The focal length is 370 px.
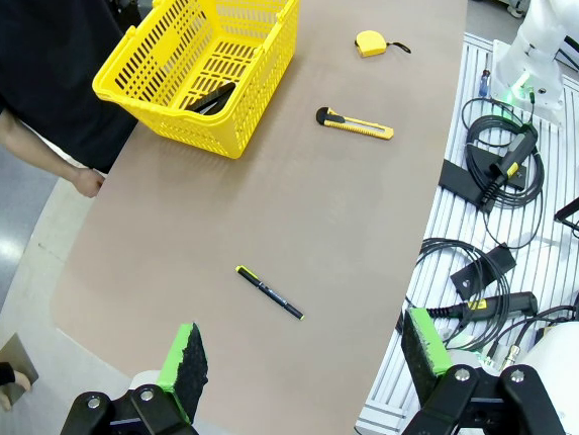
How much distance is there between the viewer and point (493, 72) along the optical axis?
0.81 meters

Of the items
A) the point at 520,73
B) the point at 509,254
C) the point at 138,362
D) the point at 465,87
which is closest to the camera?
the point at 138,362

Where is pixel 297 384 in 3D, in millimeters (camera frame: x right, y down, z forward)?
(14, 258, 525)

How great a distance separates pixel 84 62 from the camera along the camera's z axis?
65.7 cm

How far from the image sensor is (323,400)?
514 mm

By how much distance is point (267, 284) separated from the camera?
1.896 ft

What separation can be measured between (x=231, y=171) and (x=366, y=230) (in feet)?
0.84

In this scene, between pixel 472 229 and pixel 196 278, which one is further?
pixel 472 229

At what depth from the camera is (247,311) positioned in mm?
568

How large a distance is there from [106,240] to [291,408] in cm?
44.1

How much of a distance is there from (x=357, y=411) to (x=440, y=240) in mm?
378

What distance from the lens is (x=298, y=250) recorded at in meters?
0.59

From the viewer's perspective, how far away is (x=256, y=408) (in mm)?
518

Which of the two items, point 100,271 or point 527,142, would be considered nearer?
point 100,271

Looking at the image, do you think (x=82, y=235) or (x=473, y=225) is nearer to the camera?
(x=82, y=235)

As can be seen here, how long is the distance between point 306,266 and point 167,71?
453 millimetres

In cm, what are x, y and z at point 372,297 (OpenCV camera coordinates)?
(13.1, 12.6, 55.8)

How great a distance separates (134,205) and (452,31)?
2.578 feet

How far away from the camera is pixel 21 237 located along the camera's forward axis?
5.380 feet

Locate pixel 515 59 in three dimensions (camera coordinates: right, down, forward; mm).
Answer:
(568, -389, 729)

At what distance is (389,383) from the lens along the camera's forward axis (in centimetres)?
64.3

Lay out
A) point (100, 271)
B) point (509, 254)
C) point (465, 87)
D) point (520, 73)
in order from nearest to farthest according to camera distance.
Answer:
point (100, 271) < point (509, 254) < point (520, 73) < point (465, 87)

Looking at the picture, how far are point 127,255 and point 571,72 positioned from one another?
2.36 m
